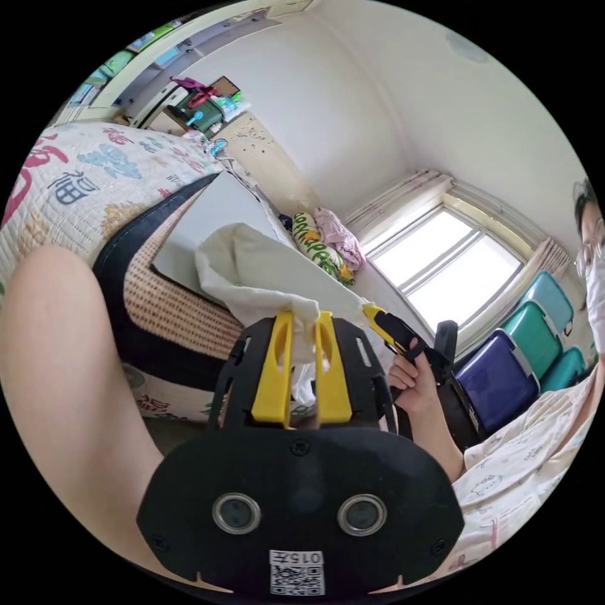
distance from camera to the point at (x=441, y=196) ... 2.76 m
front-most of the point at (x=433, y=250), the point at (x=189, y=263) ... the point at (x=189, y=263)
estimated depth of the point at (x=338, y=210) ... 3.87 m
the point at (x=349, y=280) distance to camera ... 2.99 m
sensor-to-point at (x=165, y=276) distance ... 0.28 m
